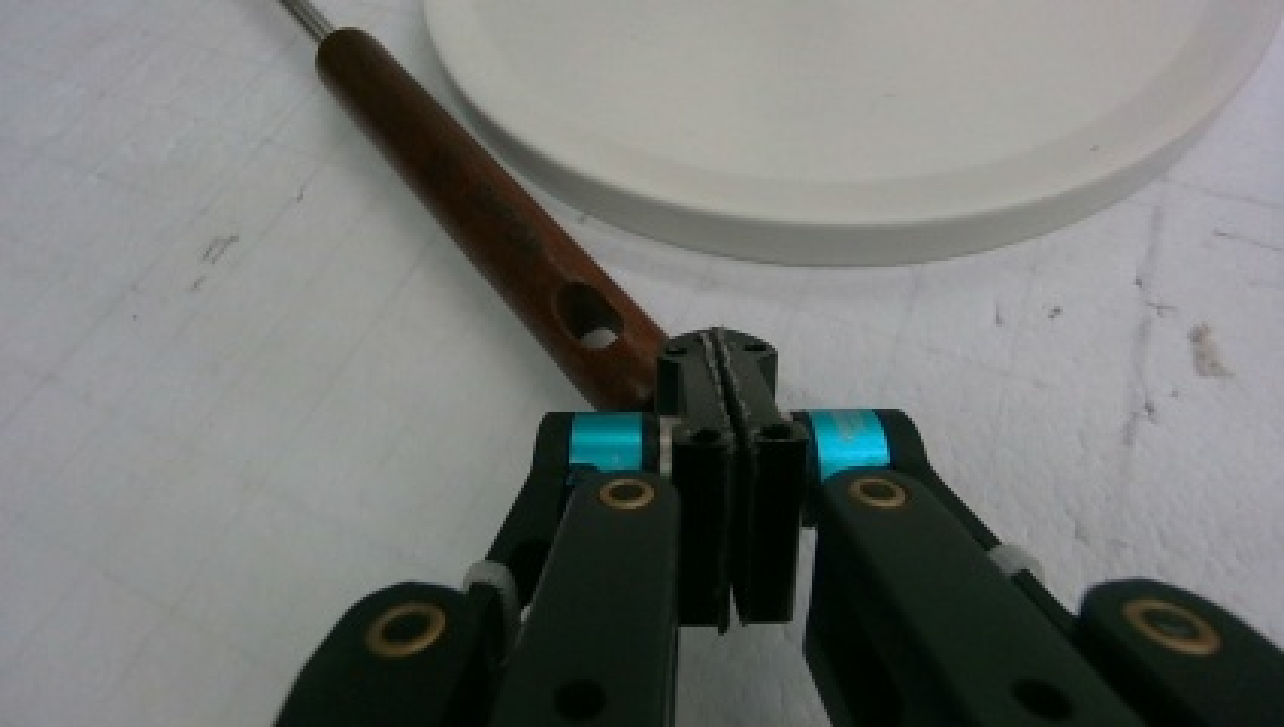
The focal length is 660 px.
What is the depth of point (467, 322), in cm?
13.2
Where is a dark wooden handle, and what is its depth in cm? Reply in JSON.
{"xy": [601, 337], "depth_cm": 11.4}
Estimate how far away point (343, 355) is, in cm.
13.1
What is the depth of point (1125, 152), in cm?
12.3
